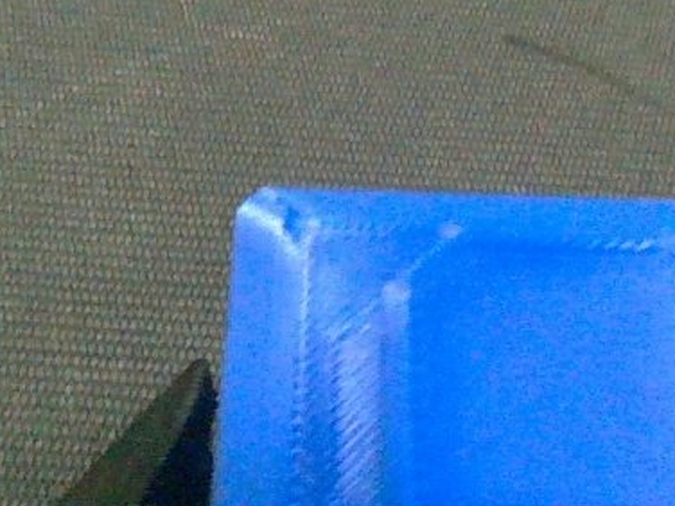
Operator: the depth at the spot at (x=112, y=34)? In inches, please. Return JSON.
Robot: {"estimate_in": 6.4}
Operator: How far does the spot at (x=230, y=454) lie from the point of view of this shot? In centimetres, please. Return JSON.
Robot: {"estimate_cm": 6.0}
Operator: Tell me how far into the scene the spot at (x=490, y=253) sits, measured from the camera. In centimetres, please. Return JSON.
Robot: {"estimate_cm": 6.3}
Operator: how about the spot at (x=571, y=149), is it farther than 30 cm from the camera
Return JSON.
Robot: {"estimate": false}
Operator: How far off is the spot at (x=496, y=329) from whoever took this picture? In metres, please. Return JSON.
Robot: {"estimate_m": 0.061}
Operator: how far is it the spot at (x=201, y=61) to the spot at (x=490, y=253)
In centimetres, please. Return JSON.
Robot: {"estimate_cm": 11.4}
